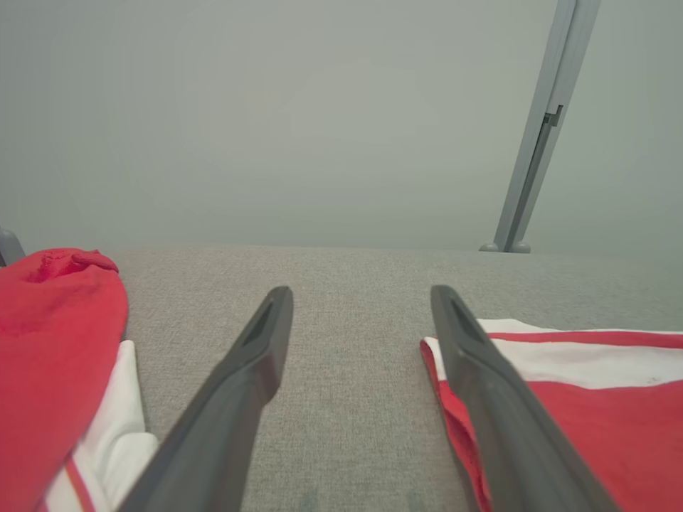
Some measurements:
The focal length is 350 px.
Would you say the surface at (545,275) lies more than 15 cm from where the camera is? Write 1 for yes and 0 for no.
1
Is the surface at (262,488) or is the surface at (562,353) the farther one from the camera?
The surface at (562,353) is farther.
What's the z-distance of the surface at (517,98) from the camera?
The depth is 56.5 cm.
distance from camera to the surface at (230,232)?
Roughly 69.4 cm from the viewpoint.
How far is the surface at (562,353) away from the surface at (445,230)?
Approximately 49.0 cm.
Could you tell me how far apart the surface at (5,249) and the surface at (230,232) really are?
It's about 44.9 cm.
